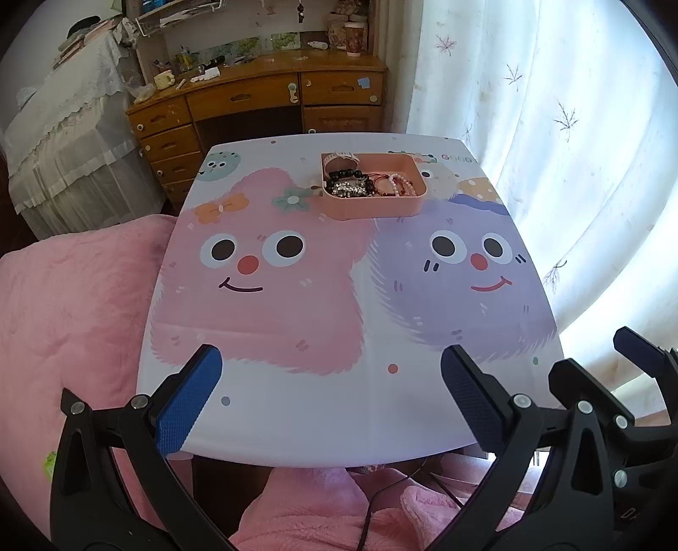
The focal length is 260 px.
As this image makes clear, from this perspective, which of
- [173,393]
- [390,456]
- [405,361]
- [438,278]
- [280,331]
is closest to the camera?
[173,393]

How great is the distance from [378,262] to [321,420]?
0.777 ft

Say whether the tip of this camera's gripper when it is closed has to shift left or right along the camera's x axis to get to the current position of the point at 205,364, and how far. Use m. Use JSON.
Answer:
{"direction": "left", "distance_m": 0.052}

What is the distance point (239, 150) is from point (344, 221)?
350 mm

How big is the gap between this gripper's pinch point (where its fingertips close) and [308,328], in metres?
0.212

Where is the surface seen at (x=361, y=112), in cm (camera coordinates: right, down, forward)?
(12.6, -66.0, 97.8)

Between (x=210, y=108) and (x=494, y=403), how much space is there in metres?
1.245

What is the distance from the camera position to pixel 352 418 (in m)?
0.273

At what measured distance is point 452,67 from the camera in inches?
19.82

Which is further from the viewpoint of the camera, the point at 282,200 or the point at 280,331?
the point at 282,200

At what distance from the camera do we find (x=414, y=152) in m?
0.549

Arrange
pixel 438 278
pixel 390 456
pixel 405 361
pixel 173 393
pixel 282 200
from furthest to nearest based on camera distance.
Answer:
pixel 282 200, pixel 438 278, pixel 405 361, pixel 390 456, pixel 173 393

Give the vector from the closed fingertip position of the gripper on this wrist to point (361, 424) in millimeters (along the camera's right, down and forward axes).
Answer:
(35, 154, 137)

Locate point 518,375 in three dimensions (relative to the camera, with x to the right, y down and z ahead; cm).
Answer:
(27.0, 15.9, 28.1)

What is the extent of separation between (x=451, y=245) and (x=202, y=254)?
0.419 meters

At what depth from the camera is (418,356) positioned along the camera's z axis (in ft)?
1.019

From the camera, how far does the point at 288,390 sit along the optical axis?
29.2 centimetres

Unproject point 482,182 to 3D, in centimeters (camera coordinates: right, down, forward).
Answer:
(33.8, -18.8, 49.7)

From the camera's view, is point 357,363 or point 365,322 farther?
point 365,322

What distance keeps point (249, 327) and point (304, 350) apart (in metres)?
0.082

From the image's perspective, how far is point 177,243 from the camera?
1.364ft

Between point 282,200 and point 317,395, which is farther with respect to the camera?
point 282,200

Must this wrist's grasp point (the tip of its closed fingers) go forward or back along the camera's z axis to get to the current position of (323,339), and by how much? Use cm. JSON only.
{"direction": "forward", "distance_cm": 19.7}

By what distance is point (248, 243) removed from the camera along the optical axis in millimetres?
412

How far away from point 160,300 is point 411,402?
0.402 m

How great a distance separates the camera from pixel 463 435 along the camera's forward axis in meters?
0.249

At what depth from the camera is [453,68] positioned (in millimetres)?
502
